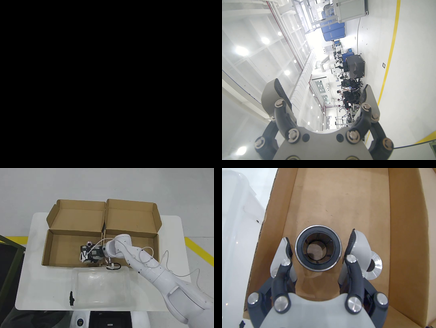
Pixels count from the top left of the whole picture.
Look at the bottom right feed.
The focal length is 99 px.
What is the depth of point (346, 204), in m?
0.19
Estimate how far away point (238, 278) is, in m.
0.16
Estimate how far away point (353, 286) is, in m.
0.07
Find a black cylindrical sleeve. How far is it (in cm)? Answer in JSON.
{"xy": [300, 252], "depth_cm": 10.3}
